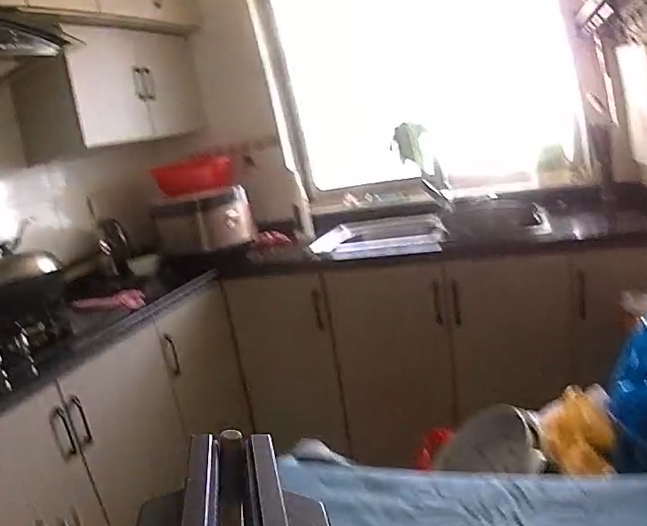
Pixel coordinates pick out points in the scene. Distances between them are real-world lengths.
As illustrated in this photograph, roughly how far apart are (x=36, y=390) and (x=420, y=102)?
1.678 metres

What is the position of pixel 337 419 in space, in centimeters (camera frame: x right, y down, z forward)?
(5.6, 51.6, 177.0)

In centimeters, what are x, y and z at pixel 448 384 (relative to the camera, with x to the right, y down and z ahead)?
(38.8, 35.8, 160.1)

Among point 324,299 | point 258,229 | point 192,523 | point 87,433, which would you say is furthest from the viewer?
point 258,229

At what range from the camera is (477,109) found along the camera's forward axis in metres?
1.973

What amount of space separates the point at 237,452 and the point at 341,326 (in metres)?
1.568

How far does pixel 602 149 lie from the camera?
1676mm

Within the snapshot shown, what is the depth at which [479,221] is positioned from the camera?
1607mm

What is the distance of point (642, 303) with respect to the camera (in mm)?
1160

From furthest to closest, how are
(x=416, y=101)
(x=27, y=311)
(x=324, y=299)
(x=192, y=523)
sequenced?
(x=416, y=101) > (x=324, y=299) > (x=27, y=311) > (x=192, y=523)

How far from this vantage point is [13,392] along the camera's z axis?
97.7 centimetres

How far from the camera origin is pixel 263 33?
210.6cm

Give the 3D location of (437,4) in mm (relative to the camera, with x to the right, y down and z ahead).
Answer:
(470, -984, 1910)

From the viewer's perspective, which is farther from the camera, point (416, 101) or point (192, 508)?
point (416, 101)

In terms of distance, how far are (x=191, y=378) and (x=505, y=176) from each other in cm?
135.1

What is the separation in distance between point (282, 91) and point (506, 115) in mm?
902

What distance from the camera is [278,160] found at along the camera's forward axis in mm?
2188

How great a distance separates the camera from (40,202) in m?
1.723

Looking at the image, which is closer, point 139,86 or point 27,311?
point 27,311

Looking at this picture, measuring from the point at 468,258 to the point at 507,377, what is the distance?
373 mm

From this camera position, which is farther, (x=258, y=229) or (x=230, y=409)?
(x=258, y=229)

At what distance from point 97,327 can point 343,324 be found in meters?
0.731

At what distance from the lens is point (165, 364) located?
1465 millimetres
